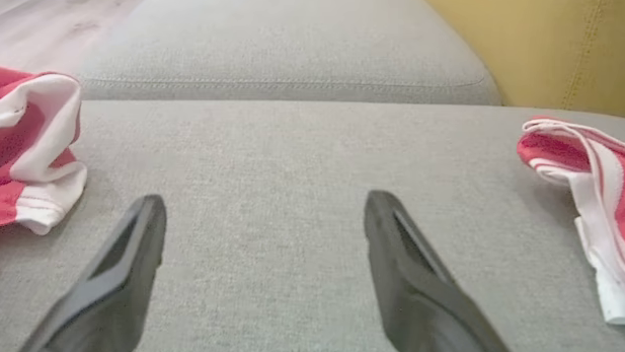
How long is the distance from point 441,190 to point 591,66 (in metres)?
0.362

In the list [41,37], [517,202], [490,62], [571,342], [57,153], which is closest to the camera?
[571,342]

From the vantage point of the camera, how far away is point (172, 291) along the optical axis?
22.5 centimetres

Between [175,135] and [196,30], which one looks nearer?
[175,135]

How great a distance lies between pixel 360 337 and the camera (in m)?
0.215

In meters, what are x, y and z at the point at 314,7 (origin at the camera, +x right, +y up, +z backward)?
(0.002, 0.253, -0.754)

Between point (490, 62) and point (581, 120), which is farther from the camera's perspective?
point (490, 62)

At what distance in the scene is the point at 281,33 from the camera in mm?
659

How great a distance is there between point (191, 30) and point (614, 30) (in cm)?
49.1

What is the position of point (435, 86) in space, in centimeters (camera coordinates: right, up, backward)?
(14.3, 10.5, -60.8)

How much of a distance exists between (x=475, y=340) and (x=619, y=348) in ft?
0.621

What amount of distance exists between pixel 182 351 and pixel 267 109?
0.260 meters

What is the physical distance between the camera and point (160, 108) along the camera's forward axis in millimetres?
424

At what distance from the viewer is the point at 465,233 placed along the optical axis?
0.920 ft

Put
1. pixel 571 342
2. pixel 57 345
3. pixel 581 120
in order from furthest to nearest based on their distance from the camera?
pixel 581 120, pixel 571 342, pixel 57 345

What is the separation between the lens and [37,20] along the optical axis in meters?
2.000

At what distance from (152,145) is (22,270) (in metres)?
0.133

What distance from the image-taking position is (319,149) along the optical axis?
0.349m

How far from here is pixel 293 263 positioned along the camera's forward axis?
248 millimetres

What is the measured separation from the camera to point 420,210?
29.5cm

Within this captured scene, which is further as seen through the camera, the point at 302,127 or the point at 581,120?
the point at 581,120

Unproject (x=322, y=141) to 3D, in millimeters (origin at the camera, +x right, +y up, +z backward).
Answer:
(7, 25, -362)

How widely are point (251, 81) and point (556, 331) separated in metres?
0.441
